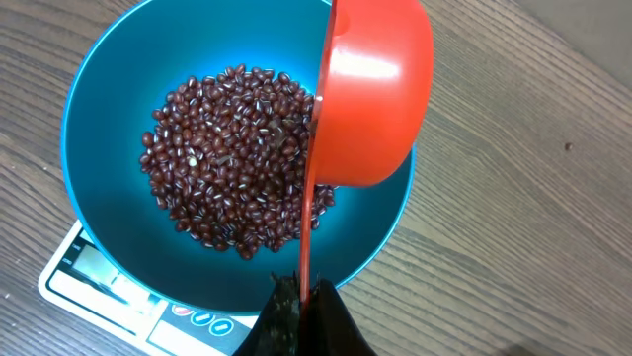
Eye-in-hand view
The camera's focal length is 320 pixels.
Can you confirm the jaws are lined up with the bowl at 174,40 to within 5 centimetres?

no

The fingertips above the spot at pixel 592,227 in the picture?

no

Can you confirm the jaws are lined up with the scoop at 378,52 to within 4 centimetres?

no

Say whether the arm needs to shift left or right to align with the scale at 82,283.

left

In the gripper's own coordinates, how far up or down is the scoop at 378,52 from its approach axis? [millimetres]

66 up

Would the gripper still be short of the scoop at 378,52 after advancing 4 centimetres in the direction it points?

no

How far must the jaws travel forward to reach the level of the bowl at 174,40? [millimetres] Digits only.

121

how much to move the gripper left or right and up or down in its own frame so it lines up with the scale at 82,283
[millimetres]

152 to the left / 79 down

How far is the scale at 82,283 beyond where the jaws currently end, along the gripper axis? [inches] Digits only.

3.4

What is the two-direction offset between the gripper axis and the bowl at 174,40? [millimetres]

78 to the left / 67 up

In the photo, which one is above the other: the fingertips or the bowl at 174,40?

the bowl at 174,40

